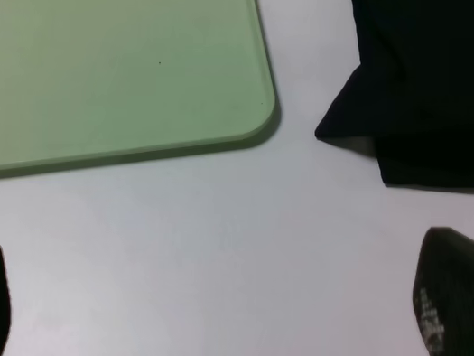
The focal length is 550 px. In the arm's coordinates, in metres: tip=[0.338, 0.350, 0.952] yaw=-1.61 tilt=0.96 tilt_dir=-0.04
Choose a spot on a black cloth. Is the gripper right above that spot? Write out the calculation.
Black cloth: pixel (406, 98)
Where the gripper would land: below the image
Gap right in the image ≈ 0.147 m
Gap up in the image ≈ 0.184 m
Image right, in the arm's axes = (cos(yaw), sin(yaw)) = (cos(-1.61), sin(-1.61)) = (-0.039, -0.999)
Image up, in the arm's axes = (-sin(yaw), cos(yaw)) = (0.999, -0.039)
Move = gap right × image right + gap up × image up = 0.147 × (-0.039, -0.999) + 0.184 × (0.999, -0.039) = (0.178, -0.154) m
Goal = tip + move = (0.338, 0.350) + (0.178, -0.154) = (0.516, 0.196) m
Length of the move = √(0.178² + (-0.154)²) = 0.235 m
Lined up (within 0.02 m)? 0.235 ≥ 0.02, so no
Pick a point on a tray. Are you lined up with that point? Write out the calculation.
Tray: pixel (106, 39)
Where the gripper would land: below the image
Gap right in the image ≈ -0.071 m
Gap up in the image ≈ 0.279 m
Image right, in the arm's axes = (cos(yaw), sin(yaw)) = (cos(-1.61), sin(-1.61)) = (-0.039, -0.999)
Image up, in the arm's axes = (-sin(yaw), cos(yaw)) = (0.999, -0.039)
Move = gap right × image right + gap up × image up = -0.071 × (-0.039, -0.999) + 0.279 × (0.999, -0.039) = (0.281, 0.060) m
Goal = tip + move = (0.338, 0.350) + (0.281, 0.060) = (0.619, 0.410) m
Length of the move = √(0.281² + 0.060²) = 0.287 m
Lined up (within 0.02 m)? 0.287 ≥ 0.02, so no
